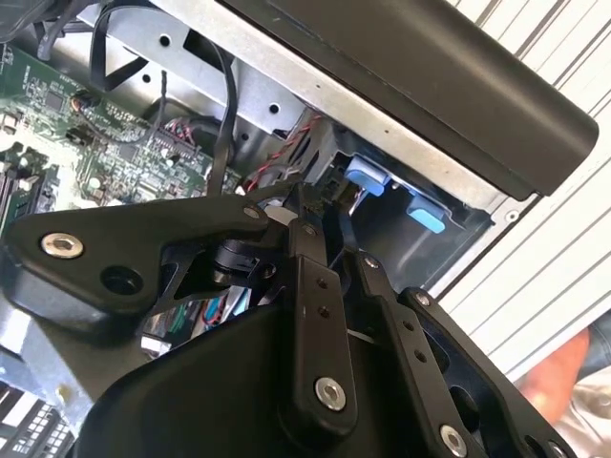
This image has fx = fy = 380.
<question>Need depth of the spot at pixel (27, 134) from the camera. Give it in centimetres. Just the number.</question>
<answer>28.2</answer>
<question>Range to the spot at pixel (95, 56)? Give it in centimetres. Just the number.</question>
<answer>18.4</answer>
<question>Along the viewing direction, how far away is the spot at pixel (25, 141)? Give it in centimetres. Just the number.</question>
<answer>28.5</answer>
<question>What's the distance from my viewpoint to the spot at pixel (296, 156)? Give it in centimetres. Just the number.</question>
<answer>19.9</answer>
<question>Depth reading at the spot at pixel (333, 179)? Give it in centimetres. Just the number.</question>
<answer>15.8</answer>
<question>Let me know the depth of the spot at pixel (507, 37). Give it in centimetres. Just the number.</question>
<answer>26.9</answer>
